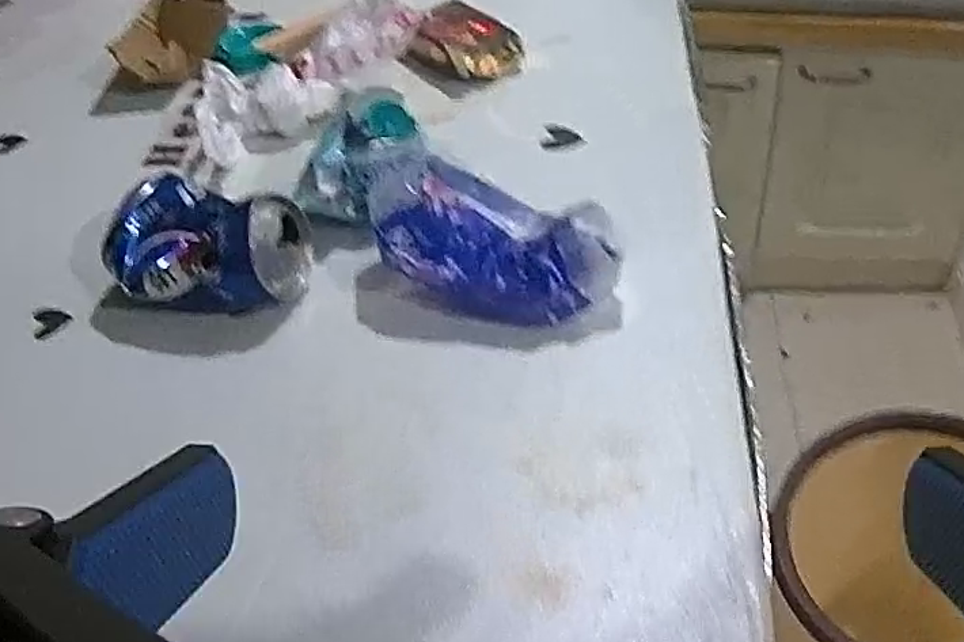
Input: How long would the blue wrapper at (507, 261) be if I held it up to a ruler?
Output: 12.6 cm
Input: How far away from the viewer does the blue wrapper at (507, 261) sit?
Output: 51.1 cm
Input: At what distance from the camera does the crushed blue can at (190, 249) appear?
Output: 47.9 cm
